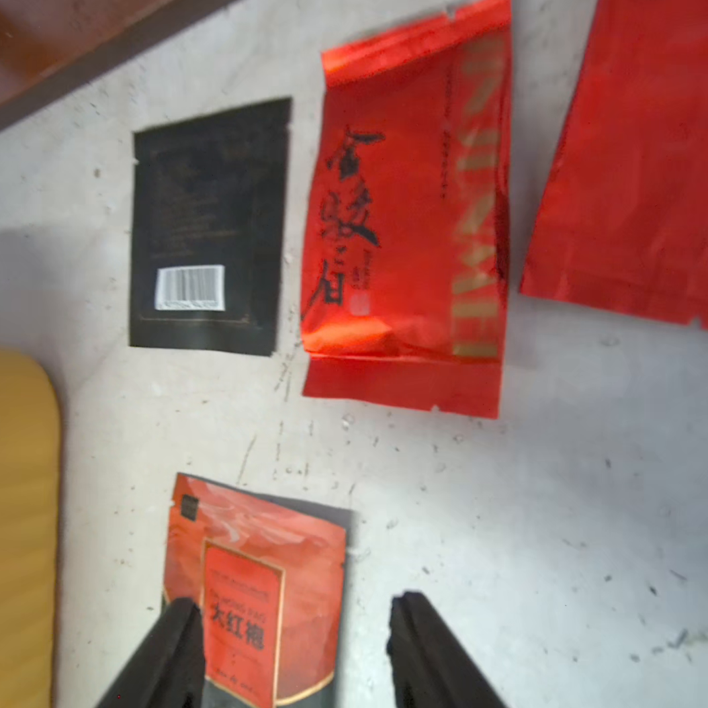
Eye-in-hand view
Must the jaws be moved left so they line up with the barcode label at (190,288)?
Yes.
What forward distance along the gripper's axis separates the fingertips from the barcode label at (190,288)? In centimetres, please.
About 11.2 cm.
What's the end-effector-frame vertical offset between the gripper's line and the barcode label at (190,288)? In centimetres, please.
Up: 3.1 cm.
